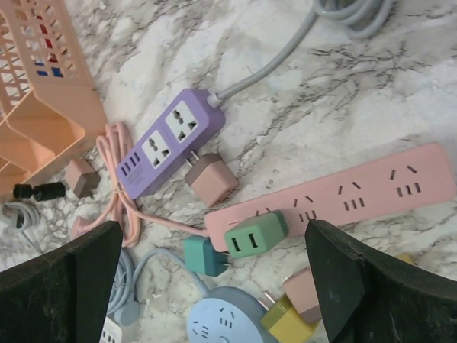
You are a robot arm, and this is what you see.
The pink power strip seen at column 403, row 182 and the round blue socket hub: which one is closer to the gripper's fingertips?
The pink power strip
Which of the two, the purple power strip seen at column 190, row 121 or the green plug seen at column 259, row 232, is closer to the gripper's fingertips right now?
The green plug
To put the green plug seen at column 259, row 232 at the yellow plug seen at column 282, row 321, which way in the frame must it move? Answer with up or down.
Down
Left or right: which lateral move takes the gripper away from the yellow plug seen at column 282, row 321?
Left
